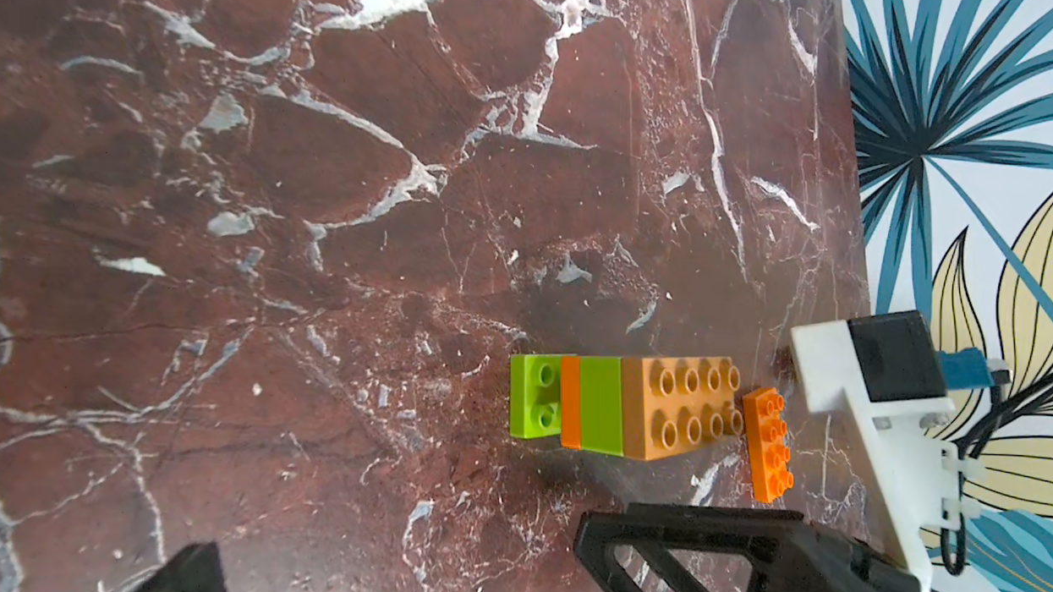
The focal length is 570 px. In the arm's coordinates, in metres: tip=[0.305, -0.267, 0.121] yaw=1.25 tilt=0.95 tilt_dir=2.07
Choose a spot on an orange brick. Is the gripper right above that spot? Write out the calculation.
Orange brick: pixel (681, 411)
Where the gripper would land: (252, 470)
Gap right in the image ≈ 0.126 m
Gap up in the image ≈ 0.012 m
Image right, in the arm's axes = (cos(yaw), sin(yaw)) = (cos(1.25), sin(1.25)) = (0.315, 0.949)
Image up, in the arm's axes = (-sin(yaw), cos(yaw)) = (-0.949, 0.315)
Move = gap right × image right + gap up × image up = 0.126 × (0.315, 0.949) + 0.012 × (-0.949, 0.315) = (0.028, 0.123) m
Goal = tip + move = (0.305, -0.267) + (0.028, 0.123) = (0.333, -0.144) m
Length of the move = √(0.028² + 0.123²) = 0.126 m
Lined up (within 0.02 m)? 0.126 ≥ 0.02, so no
